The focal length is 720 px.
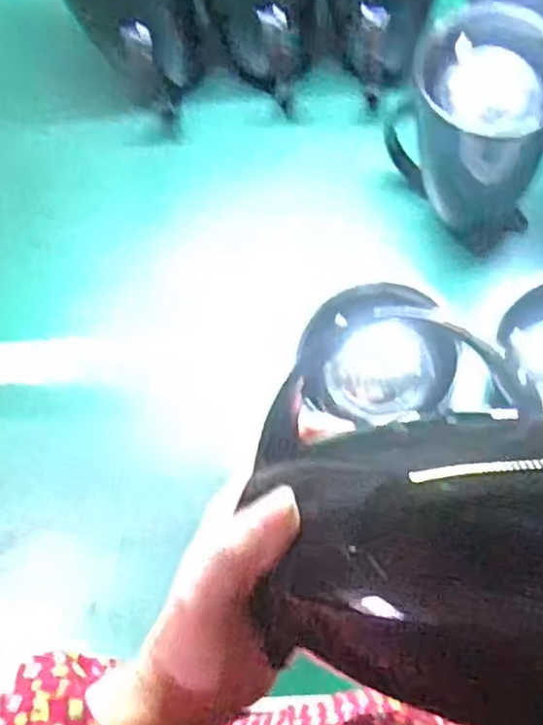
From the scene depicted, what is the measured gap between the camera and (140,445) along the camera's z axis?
781 millimetres

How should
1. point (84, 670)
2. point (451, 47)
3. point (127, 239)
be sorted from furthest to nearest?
point (127, 239) → point (451, 47) → point (84, 670)

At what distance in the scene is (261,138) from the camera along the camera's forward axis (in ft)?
2.69

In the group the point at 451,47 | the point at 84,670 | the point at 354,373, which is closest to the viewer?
the point at 84,670

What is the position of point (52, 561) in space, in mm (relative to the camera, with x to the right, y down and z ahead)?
(-212, 198, 721)

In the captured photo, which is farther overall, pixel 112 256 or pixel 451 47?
pixel 112 256

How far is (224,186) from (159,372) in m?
0.20

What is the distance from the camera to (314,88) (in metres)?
0.84

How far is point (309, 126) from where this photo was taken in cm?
82.4

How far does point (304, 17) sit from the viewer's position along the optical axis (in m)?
0.81

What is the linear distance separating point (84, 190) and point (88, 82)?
26.5 centimetres

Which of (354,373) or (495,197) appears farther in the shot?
(495,197)

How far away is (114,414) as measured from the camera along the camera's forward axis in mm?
780

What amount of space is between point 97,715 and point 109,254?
59.0 cm

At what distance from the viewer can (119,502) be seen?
30.02 inches

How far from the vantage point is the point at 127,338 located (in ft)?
2.65

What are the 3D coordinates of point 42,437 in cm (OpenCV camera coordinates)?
(-22.4, 8.1, 75.6)

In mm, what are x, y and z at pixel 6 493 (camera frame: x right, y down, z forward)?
(-249, 130, 720)

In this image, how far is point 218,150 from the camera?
0.82 meters

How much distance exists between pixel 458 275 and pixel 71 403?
0.43 m

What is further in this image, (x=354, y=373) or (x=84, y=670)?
(x=354, y=373)

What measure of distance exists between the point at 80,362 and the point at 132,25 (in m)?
0.32

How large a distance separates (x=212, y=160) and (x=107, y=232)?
131mm
